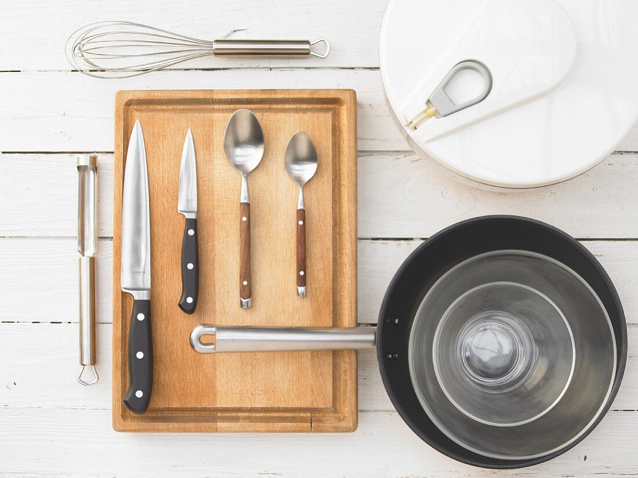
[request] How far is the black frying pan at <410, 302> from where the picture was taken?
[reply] Roughly 74.3 cm.
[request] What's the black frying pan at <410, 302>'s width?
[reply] Something like 22.4 cm.
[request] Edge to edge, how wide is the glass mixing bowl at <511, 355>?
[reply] It's about 21.8 cm across.
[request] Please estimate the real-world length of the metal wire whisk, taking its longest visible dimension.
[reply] It's 30.0 cm long.
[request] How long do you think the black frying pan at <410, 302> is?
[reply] I make the black frying pan at <410, 302> about 42.4 cm.
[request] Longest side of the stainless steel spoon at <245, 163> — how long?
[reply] Probably 21.6 cm.
